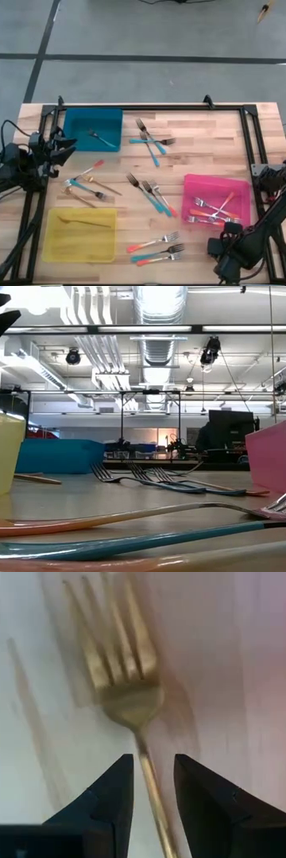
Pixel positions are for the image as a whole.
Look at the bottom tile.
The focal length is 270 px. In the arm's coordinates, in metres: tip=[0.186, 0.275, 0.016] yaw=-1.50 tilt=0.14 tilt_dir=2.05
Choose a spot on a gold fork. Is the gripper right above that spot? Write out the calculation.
Gold fork: pixel (122, 673)
Where the gripper would land: (163, 748)
Error right in the picture ≈ -0.018 m
Error up in the picture ≈ 0.034 m
Picture right, in the arm's axes = (cos(yaw), sin(yaw)) = (cos(-1.50), sin(-1.50)) = (0.071, -0.997)
Picture up, in the arm's axes = (-sin(yaw), cos(yaw)) = (0.997, 0.071)
Move = error right × picture right + error up × picture up = -0.018 × (0.071, -0.997) + 0.034 × (0.997, 0.071) = (0.033, 0.020) m
Target = tip + move = (0.186, 0.275) + (0.033, 0.020) = (0.219, 0.295) m
Length of the move = √(0.033² + 0.020²) = 0.039 m
Lined up (within 0.02 m)? 0.039 ≥ 0.02, so no
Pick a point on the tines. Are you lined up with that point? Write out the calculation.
Tines: pixel (109, 622)
Where the gripper would land: (163, 748)
Error right in the picture ≈ -0.023 m
Error up in the picture ≈ 0.054 m
Picture right, in the arm's axes = (cos(yaw), sin(yaw)) = (cos(-1.50), sin(-1.50)) = (0.071, -0.997)
Picture up, in the arm's axes = (-sin(yaw), cos(yaw)) = (0.997, 0.071)
Move = error right × picture right + error up × picture up = -0.023 × (0.071, -0.997) + 0.054 × (0.997, 0.071) = (0.052, 0.027) m
Target = tip + move = (0.186, 0.275) + (0.052, 0.027) = (0.238, 0.302) m
Length of the move = √(0.052² + 0.027²) = 0.059 m
Lined up (within 0.02 m)? 0.059 ≥ 0.02, so no
